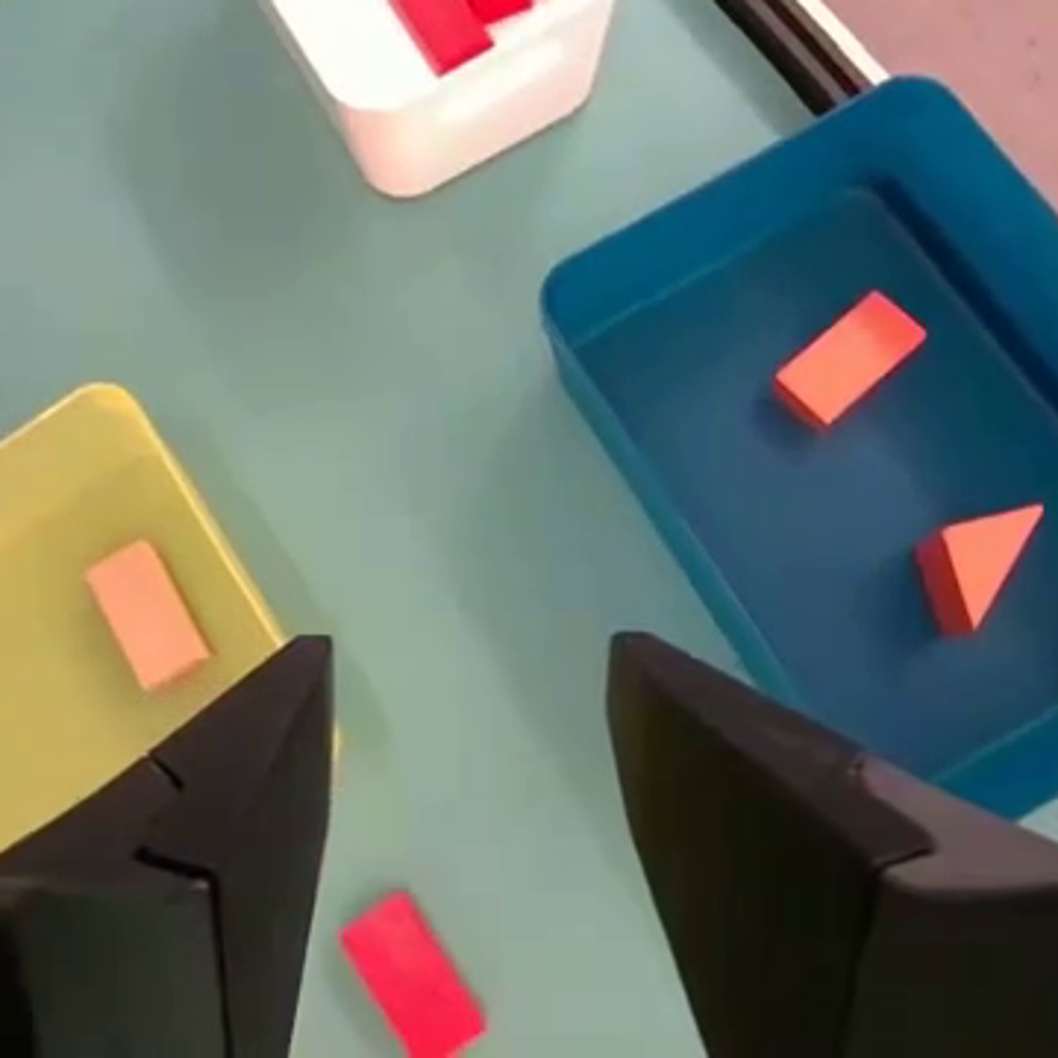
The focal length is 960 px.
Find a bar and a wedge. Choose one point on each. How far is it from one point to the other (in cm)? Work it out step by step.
Bar: at (850, 357), depth ≈ 41.0 cm
Wedge: at (977, 565), depth ≈ 36.9 cm
Gap across the image ≈ 9.3 cm
Depth gap = 41.0 − 36.9 = 4.1 cm
Total distance = √(gap across the image² + depth gap²) = √(9.3² + 4.1²) = 10.2 cm
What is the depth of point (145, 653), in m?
0.416
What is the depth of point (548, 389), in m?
0.442
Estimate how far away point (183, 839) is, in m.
0.061
